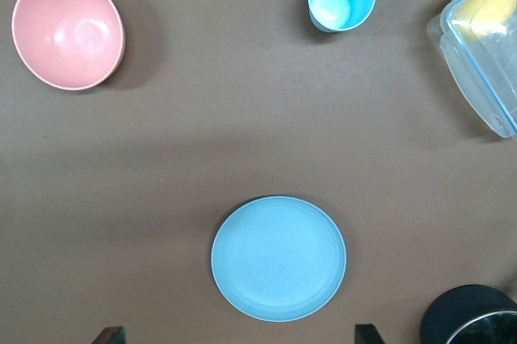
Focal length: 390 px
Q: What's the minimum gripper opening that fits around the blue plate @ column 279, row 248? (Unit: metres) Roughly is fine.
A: 0.20 metres
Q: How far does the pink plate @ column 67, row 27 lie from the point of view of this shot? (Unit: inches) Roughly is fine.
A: 20 inches
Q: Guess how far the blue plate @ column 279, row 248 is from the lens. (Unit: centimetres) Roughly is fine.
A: 58 centimetres
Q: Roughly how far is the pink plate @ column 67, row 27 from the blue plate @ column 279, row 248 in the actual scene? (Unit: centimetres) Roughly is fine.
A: 42 centimetres
